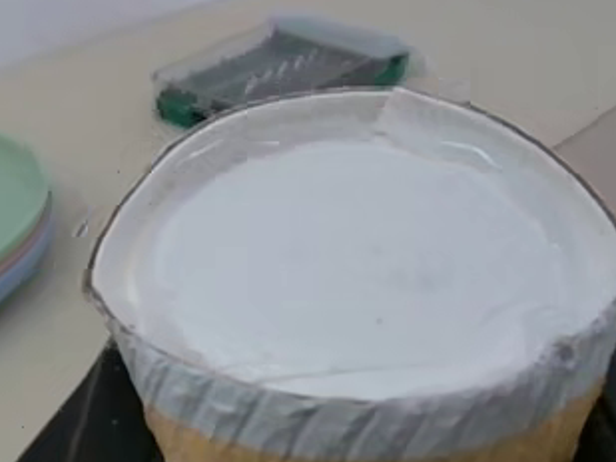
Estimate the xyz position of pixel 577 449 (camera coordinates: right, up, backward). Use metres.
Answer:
(0.024, -0.019, -0.070)

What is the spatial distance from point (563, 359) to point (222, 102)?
1.475 feet

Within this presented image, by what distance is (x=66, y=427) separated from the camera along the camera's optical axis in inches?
2.68

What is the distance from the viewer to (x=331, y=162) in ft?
0.266

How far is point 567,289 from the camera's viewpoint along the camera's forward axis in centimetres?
6.7

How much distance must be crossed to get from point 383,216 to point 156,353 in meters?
0.026

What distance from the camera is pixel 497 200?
3.01 inches

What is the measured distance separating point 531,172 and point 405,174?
1.2 cm

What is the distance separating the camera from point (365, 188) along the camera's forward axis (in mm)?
78

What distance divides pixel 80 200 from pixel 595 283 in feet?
1.297

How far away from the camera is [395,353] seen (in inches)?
2.35

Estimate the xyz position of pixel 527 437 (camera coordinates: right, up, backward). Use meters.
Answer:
(0.017, -0.016, -0.061)

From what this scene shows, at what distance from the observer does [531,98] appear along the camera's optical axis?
52.7cm

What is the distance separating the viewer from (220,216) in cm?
7.5

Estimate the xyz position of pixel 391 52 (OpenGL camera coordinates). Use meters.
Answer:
(0.056, 0.120, -0.541)

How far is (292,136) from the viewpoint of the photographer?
8.3 cm

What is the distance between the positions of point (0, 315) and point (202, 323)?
0.312 m
